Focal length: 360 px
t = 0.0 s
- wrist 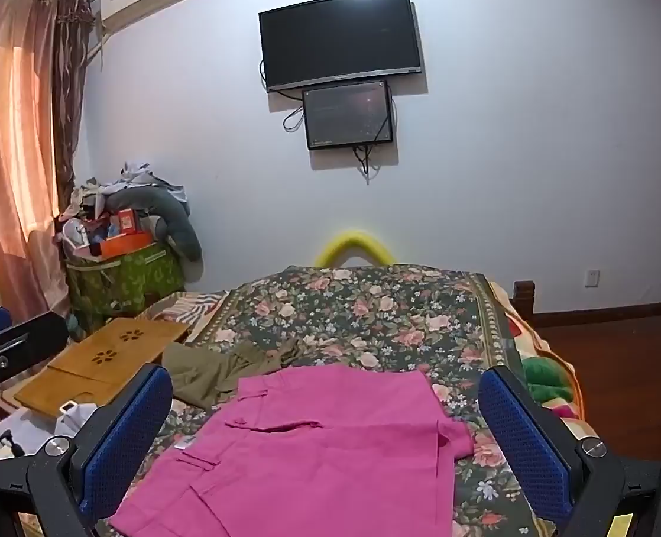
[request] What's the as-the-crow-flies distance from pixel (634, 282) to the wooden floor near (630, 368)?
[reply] Straight line: 56 centimetres.
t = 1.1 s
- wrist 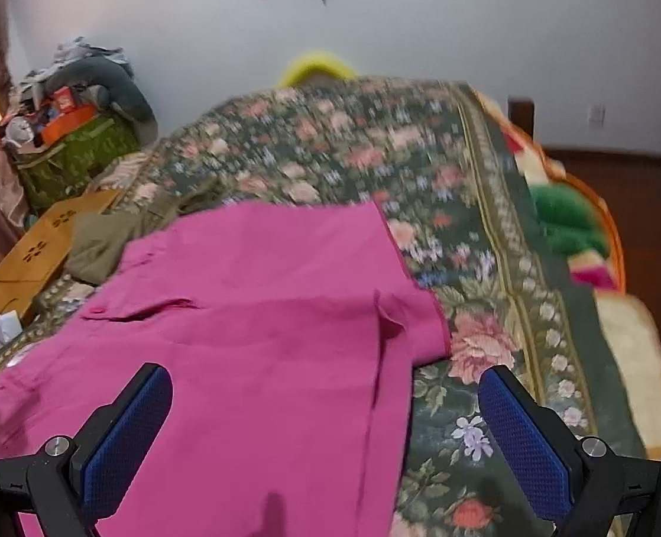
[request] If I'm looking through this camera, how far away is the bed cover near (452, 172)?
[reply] About 43 centimetres from the camera.
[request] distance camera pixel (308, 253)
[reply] Somewhere near 36 centimetres.
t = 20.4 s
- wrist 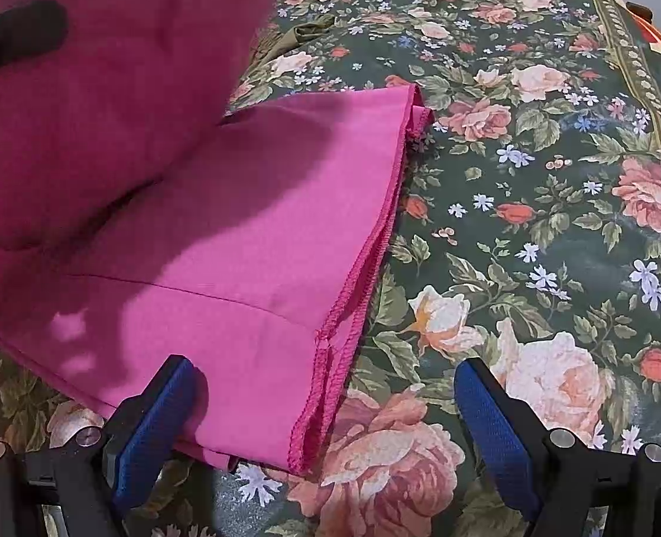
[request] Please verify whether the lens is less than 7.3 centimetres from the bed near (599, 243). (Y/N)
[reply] N
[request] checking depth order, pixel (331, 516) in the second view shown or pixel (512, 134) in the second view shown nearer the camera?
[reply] Pixel (331, 516) in the second view shown, I think.
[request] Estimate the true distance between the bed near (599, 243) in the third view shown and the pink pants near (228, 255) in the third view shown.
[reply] Somewhere around 19 centimetres.
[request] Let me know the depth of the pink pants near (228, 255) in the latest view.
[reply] It's about 14 centimetres away.
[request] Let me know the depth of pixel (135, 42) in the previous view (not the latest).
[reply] Estimated at 132 centimetres.
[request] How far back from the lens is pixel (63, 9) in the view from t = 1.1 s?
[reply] That's 115 centimetres.
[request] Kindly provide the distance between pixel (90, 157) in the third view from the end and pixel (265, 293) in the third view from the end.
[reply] Around 188 centimetres, point to point.
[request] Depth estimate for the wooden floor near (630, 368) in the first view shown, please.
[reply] 124 centimetres from the camera.
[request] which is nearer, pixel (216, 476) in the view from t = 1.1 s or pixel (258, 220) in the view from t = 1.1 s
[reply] Pixel (216, 476) in the view from t = 1.1 s is the nearer one.
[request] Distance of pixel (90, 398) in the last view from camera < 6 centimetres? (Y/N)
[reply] N
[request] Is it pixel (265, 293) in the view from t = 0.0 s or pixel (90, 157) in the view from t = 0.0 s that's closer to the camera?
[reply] It looks like pixel (265, 293) in the view from t = 0.0 s is nearer.
